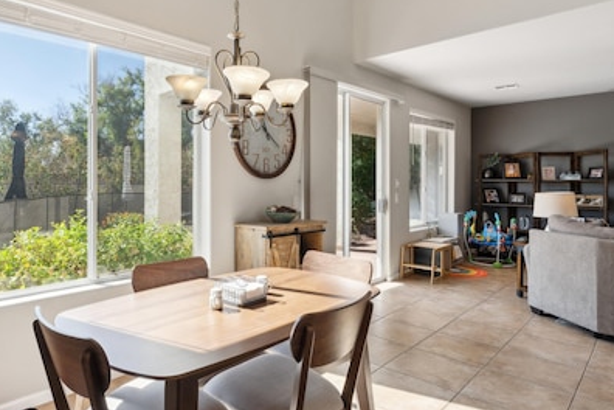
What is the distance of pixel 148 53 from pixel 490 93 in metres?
5.70

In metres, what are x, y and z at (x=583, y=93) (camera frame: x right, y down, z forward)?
(4.10, -1.71, 7.21)

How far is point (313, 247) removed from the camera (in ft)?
12.6

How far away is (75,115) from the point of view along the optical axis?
8.08 ft

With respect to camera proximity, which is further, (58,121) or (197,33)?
(197,33)

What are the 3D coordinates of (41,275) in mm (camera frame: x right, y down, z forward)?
(-1596, 426, 2369)

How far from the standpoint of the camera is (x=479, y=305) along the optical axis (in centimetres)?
472

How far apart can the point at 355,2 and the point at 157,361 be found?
466 cm

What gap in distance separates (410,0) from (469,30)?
71cm

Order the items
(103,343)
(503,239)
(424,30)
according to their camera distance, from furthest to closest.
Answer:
(503,239)
(424,30)
(103,343)

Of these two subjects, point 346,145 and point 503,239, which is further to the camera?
point 503,239

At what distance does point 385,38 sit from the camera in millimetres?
4667

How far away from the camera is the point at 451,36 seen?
169 inches

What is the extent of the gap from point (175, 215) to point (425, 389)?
199cm

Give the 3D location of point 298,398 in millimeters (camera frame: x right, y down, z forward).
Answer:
(-40, 628, 1445)

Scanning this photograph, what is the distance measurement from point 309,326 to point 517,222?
285 inches

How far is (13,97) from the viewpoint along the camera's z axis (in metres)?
2.18

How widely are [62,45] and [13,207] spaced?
1017mm

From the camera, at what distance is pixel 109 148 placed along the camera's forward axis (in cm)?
263

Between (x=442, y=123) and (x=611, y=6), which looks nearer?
(x=611, y=6)

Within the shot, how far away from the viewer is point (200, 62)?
3.09 metres

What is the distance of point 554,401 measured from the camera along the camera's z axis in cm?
277

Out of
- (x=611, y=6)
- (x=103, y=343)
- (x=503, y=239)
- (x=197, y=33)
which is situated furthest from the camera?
(x=503, y=239)
